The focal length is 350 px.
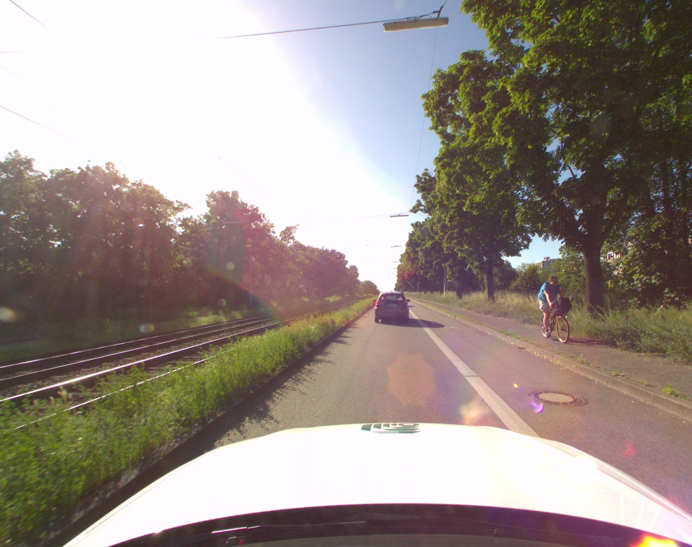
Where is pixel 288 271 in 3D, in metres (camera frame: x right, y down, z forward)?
(-8.39, -0.23, 55.27)

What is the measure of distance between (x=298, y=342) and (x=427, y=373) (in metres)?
3.20

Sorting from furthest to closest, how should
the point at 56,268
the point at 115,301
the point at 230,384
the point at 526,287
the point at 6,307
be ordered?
the point at 526,287 → the point at 115,301 → the point at 56,268 → the point at 6,307 → the point at 230,384

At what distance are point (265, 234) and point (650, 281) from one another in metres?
35.3

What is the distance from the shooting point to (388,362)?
744 cm

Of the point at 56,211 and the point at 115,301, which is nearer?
the point at 56,211

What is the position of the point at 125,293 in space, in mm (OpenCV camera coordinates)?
(-20600, 1916, 36221)

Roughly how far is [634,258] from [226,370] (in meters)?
13.9

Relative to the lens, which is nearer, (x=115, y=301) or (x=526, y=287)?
(x=115, y=301)

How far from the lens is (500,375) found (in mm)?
6017

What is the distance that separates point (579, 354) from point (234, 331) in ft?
45.3

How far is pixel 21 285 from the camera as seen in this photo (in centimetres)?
2623

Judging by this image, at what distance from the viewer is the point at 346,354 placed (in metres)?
8.78

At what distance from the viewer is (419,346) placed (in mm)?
9490

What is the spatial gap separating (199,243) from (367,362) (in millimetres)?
34545

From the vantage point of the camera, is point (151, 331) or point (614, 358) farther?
point (151, 331)

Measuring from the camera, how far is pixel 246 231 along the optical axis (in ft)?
131

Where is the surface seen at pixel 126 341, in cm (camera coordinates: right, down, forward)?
(-778, 243, 1363)

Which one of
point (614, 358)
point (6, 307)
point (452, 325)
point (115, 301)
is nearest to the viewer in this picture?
point (614, 358)

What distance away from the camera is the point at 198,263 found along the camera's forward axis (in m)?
41.7

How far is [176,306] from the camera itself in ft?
154

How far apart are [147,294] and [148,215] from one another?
53.2 ft

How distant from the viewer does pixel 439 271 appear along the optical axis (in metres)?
46.8
